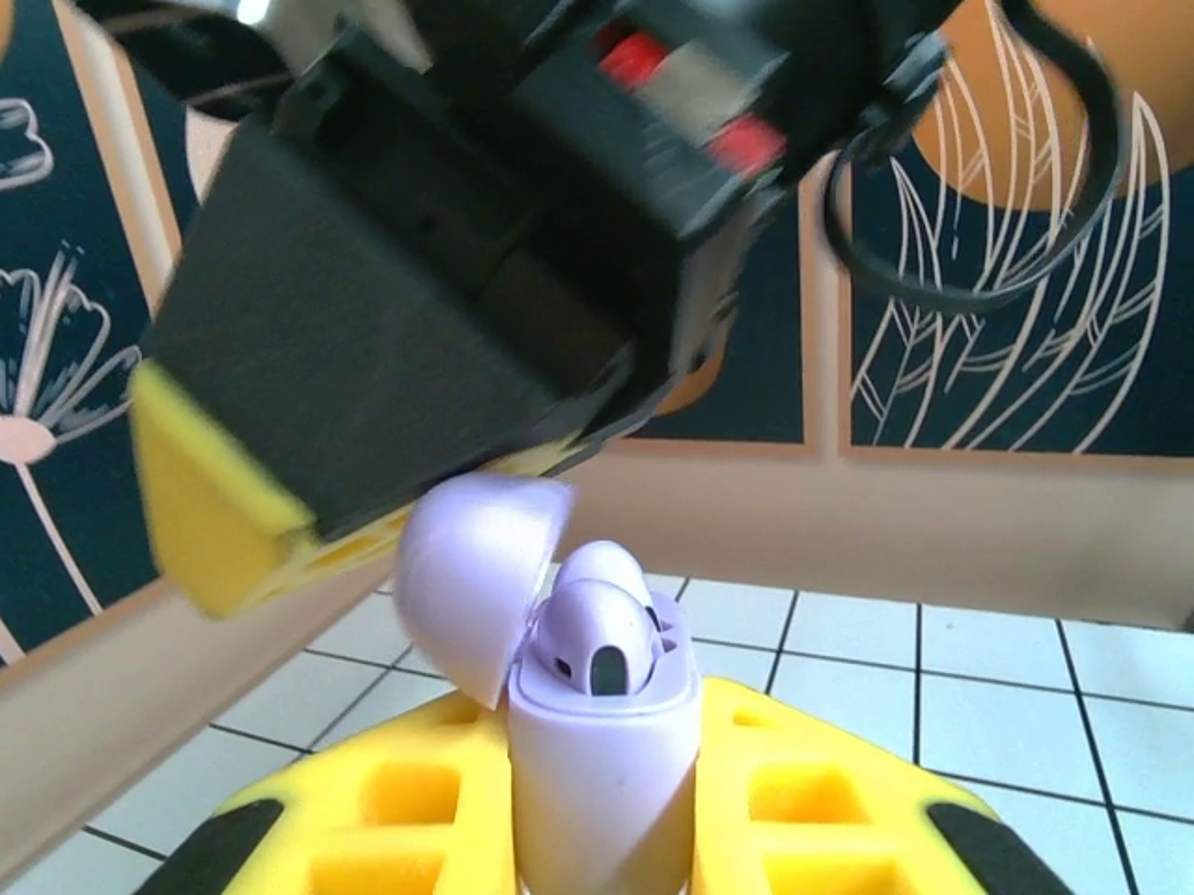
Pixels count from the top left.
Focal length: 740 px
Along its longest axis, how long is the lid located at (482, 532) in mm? 21
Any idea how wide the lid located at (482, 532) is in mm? 15
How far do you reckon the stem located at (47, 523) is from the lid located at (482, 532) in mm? 544
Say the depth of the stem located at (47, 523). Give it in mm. 487
